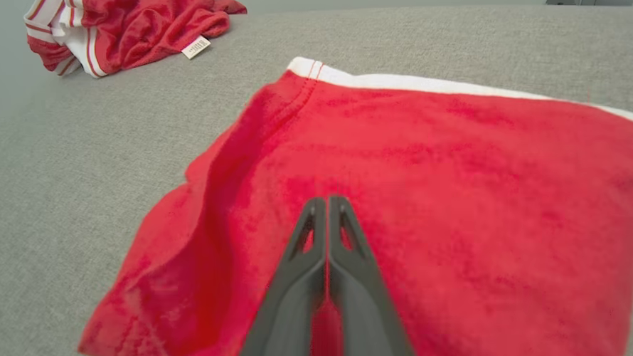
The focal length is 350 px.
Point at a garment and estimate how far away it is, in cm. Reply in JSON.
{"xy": [110, 21], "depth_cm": 36.6}
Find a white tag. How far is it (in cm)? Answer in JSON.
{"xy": [198, 43], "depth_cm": 34.9}
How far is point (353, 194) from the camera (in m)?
0.126
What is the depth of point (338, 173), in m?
0.134
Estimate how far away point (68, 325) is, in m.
0.185
